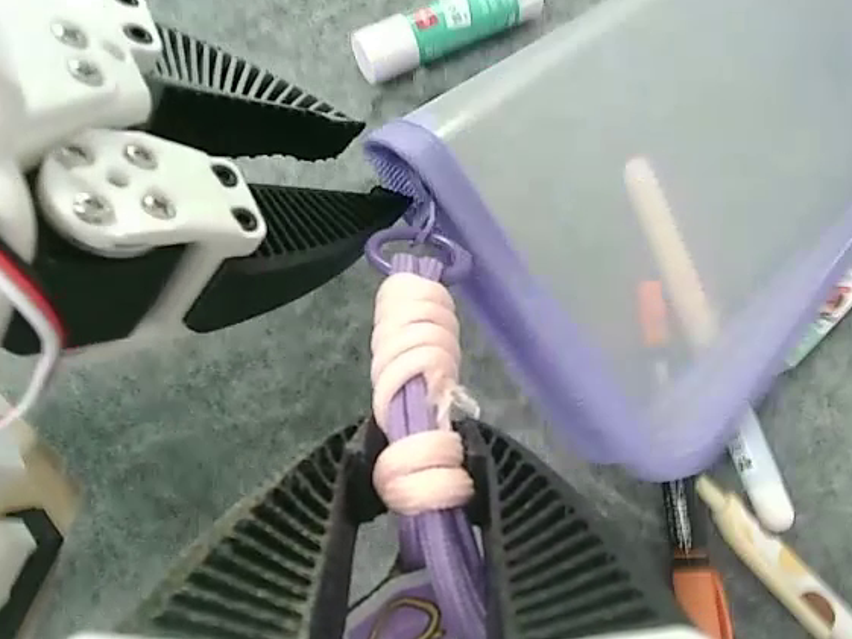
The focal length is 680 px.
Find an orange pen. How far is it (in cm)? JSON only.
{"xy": [696, 582], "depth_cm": 21.4}
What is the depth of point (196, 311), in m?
0.139
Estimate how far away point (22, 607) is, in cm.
21.1
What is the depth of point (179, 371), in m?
0.239
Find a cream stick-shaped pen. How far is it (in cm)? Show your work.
Location: (795, 585)
Opposite edges: (787, 607), (817, 577)
Size in pixels = √((817 − 787)² + (607 − 577)²) = 42 px
Real size ≈ 1.3 cm
Depth = focal length × real size ÷ size in pixels = 680 × 1.3 ÷ 42 = 21.0 cm
